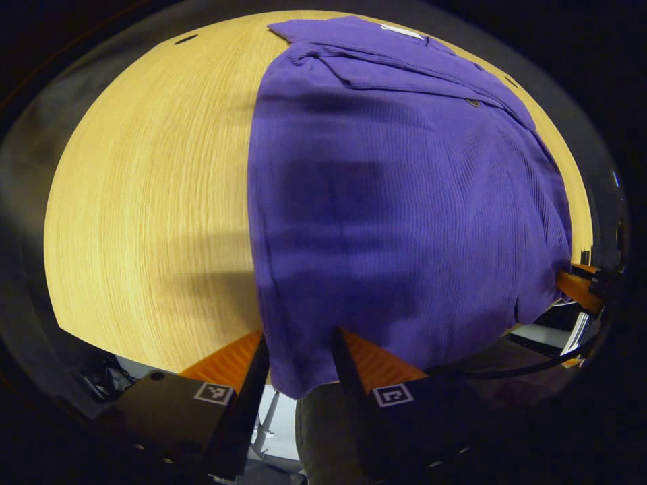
[INFO] distance camera to the bench at (148, 202) (meters): 0.127
[INFO] the garment at (404, 222) range from camera (meters): 0.139
[INFO] real distance the garment at (404, 222) to pixel (430, 382) (meters): 0.111
[INFO] sensor-to-pixel (267, 335) distance (meters): 0.127
[INFO] pixel (455, 184) depth (meters): 0.144
[INFO] nearest to cam (pixel (255, 356)|pixel (309, 215)): pixel (255, 356)
